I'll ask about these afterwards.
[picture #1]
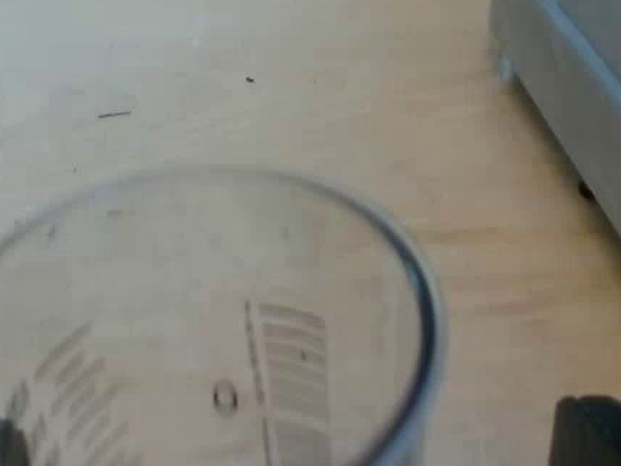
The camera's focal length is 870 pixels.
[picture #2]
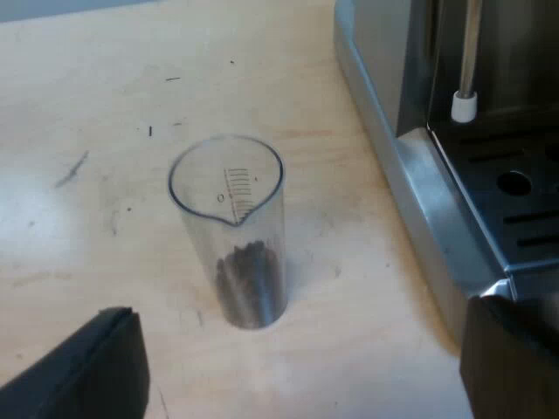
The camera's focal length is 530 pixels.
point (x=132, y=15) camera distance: 538 millimeters.
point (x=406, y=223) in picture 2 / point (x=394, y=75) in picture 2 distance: 90 millimeters.
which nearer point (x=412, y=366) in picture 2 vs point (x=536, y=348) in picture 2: Point (x=536, y=348) in picture 2.
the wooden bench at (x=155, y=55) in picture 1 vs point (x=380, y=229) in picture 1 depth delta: 97 millimeters.
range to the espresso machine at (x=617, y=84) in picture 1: 234 millimeters.
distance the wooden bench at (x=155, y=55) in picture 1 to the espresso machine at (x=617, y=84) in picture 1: 200 millimeters.
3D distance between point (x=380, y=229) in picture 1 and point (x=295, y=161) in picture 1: 47 millimeters.
